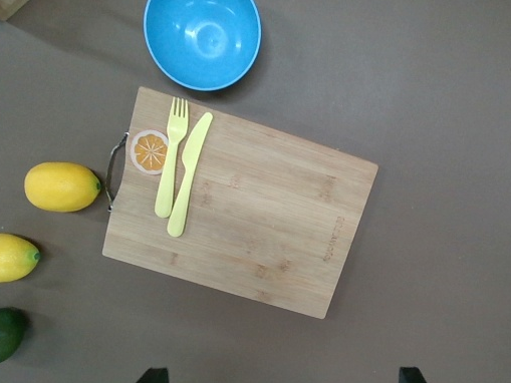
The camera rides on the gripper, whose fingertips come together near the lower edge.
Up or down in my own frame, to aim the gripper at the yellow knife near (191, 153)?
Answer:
up
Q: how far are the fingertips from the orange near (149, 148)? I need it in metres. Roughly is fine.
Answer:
0.43 m
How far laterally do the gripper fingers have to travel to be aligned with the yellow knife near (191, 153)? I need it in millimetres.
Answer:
left by 145 mm
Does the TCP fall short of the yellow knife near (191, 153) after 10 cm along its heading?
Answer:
yes
